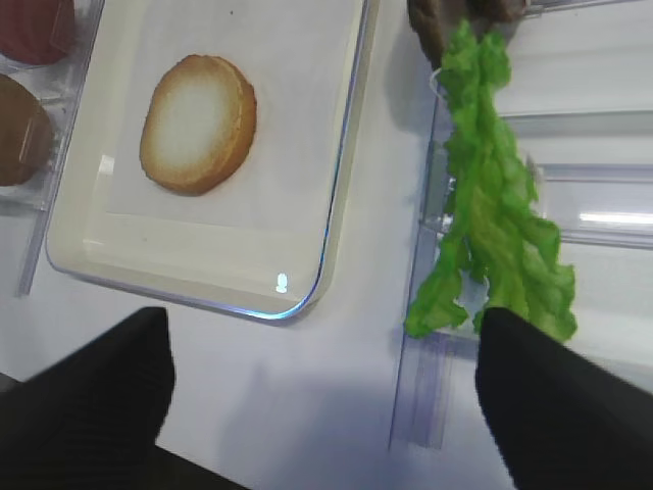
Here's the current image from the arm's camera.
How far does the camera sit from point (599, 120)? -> approx. 8.9 in
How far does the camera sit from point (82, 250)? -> approx. 15.6 in
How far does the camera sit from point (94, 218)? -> approx. 15.7 in
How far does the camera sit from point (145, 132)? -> approx. 14.1 in
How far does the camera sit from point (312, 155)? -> approx. 11.8 in
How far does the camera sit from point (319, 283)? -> approx. 10.1 in
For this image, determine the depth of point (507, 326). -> approx. 4.2 in
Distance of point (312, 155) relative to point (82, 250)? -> approx. 8.5 in
